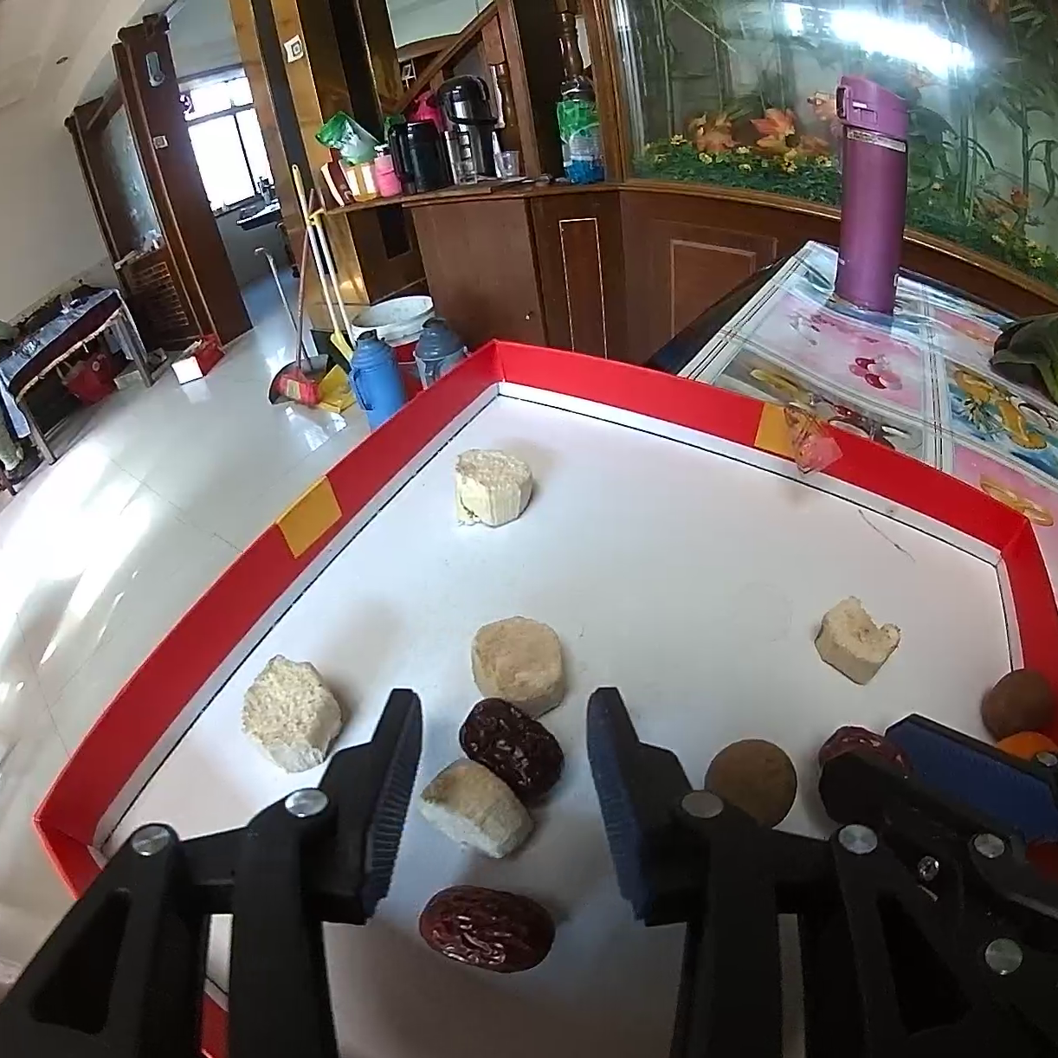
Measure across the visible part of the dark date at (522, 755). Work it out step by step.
Actual size ≈ 2.7 cm
Edges: (470, 711), (556, 784)
Apparent size = √((556 - 470)² + (784 - 711)²) = 113 px
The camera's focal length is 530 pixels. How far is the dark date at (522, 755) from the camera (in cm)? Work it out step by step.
Depth = focal length × actual size / apparent size = 530 × 2.7 / 113 = 12.7 cm
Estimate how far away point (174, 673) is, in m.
0.14
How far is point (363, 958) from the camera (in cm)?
9.8
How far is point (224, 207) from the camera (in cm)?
340.9
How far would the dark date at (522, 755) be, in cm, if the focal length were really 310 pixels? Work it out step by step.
Depth = focal length × actual size / apparent size = 310 × 2.7 / 113 = 7.4 cm
